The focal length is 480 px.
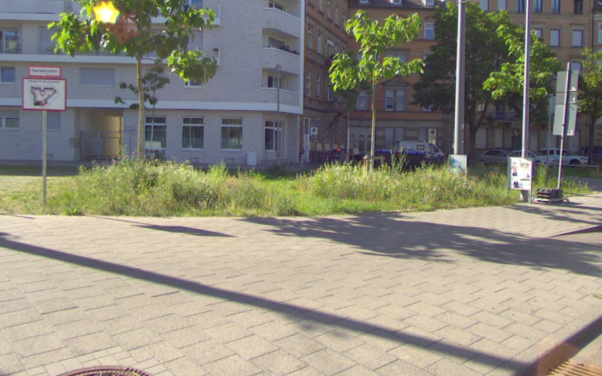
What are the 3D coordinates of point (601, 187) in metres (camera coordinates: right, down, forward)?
(12.04, -0.04, 19.61)

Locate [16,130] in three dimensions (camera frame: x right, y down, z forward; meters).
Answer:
(-20.42, -3.97, 33.20)

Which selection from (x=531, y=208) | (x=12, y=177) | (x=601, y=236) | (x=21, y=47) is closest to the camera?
(x=601, y=236)

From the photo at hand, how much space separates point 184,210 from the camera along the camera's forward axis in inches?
362

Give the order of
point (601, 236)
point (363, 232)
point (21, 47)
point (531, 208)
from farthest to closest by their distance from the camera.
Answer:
1. point (21, 47)
2. point (531, 208)
3. point (601, 236)
4. point (363, 232)

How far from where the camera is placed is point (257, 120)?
3427 cm

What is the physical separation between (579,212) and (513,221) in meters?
2.92

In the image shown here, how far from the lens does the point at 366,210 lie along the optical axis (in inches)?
400

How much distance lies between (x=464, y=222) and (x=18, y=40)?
3357 centimetres

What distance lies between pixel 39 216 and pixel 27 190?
15.1ft

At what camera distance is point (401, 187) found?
12.3 meters

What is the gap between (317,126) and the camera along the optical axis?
36722 mm

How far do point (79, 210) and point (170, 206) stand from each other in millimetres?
1709

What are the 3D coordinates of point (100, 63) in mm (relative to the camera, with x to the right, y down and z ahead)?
(-14222, -8498, 32768)

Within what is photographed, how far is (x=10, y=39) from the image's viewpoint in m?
31.6

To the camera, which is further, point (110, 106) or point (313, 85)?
point (313, 85)

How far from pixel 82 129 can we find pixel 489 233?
33.4 metres

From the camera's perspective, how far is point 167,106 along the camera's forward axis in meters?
33.2

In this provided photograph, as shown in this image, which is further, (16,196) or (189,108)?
(189,108)

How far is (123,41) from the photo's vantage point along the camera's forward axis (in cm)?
934

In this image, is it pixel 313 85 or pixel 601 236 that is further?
pixel 313 85

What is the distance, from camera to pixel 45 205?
866 cm

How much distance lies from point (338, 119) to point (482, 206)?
33132 mm
